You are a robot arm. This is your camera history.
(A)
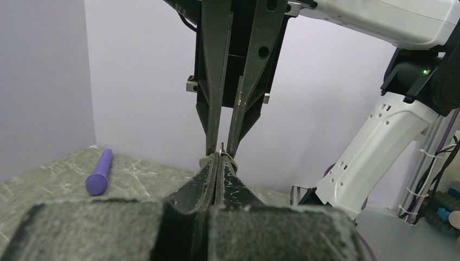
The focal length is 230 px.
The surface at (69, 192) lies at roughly 570 millimeters from the camera.
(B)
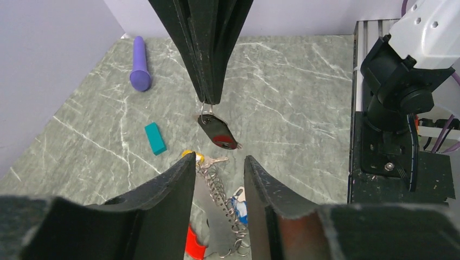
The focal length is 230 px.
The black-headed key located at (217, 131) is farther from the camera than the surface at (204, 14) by 61 millimeters.
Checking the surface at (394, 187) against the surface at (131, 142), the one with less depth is the surface at (394, 187).
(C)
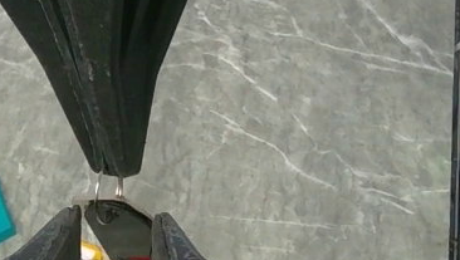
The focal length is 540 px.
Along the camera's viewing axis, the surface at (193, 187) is 447 millimeters out.
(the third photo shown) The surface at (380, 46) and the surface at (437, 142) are 114 millimeters apart.
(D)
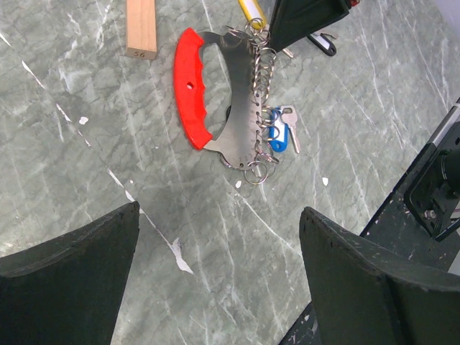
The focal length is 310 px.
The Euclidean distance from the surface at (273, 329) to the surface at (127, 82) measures 254 millimeters.
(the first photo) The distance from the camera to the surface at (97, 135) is 844 millimeters.
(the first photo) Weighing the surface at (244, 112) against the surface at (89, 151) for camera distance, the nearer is the surface at (244, 112).
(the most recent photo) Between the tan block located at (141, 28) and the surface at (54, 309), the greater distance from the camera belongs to the tan block located at (141, 28).
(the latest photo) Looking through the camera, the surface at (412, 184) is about 394 millimeters away.
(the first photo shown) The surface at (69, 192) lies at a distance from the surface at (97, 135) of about 318 millimeters.
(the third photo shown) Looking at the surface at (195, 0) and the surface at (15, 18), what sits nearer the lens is the surface at (15, 18).
